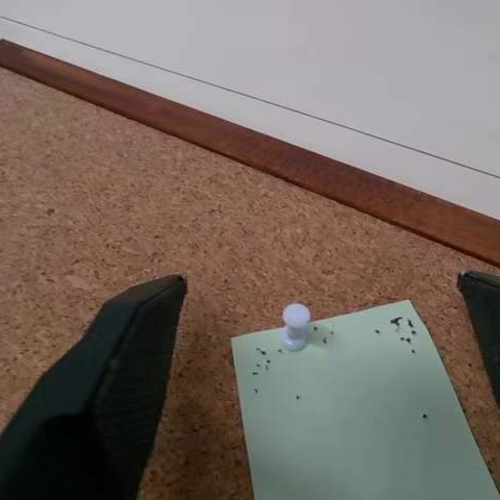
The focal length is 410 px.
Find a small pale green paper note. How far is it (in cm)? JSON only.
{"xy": [359, 418], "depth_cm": 9.8}
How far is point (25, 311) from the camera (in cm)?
11.6
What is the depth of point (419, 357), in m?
0.108
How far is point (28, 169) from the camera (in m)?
0.156
